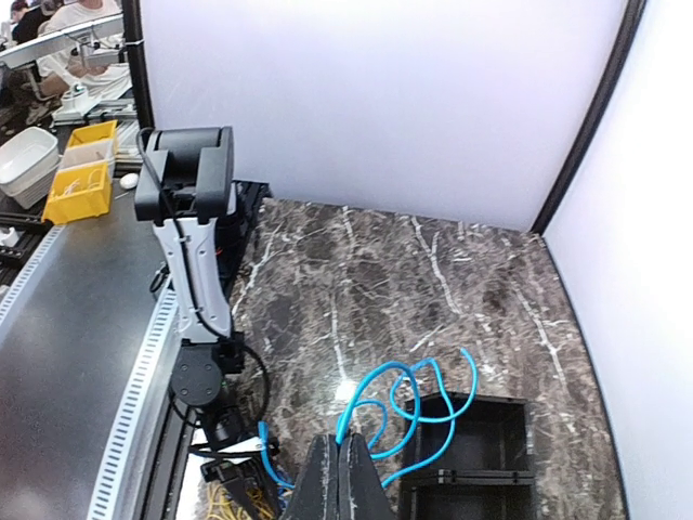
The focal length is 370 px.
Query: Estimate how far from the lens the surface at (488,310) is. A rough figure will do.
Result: 0.68 m
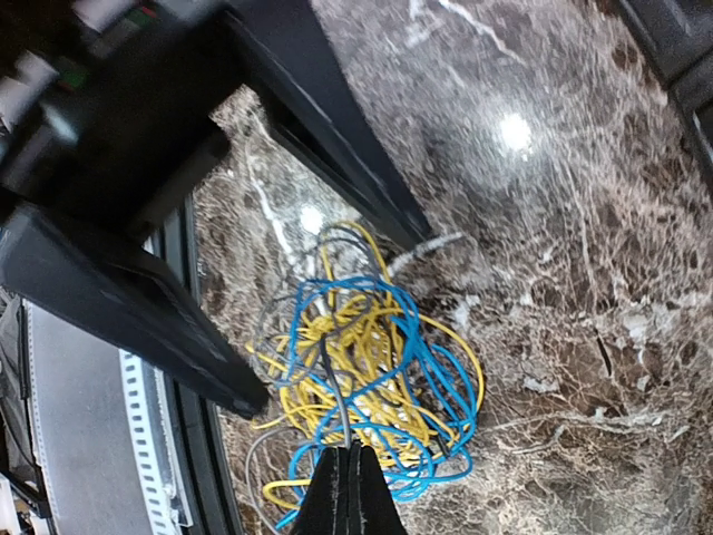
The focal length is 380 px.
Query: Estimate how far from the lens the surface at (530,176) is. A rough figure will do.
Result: 0.16 m
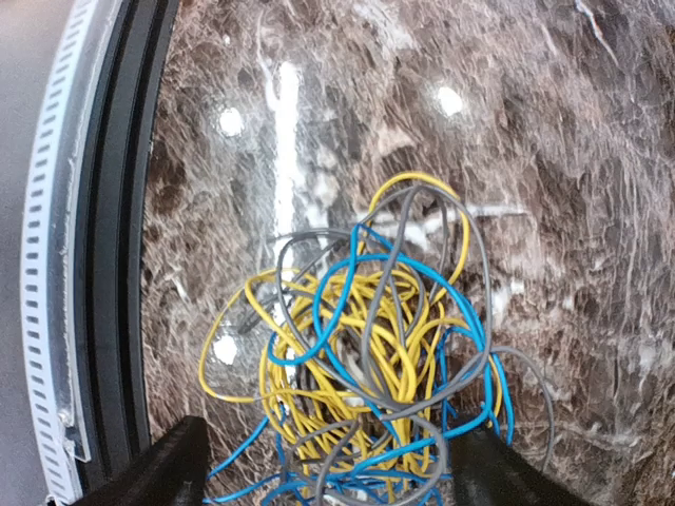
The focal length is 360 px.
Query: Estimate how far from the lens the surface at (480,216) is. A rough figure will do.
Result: 0.13 m
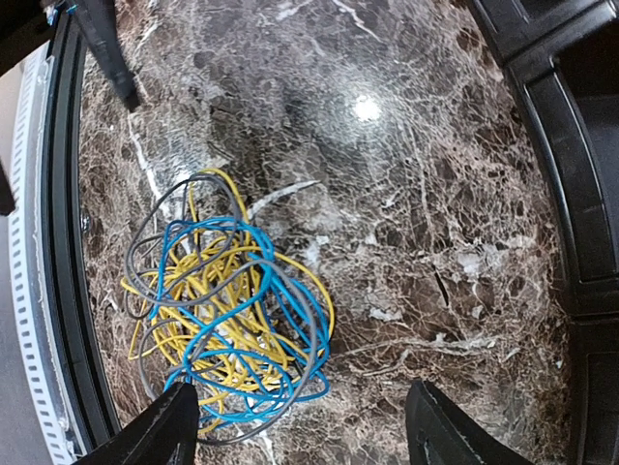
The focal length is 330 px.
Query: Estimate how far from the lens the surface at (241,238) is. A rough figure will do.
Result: 0.17 m
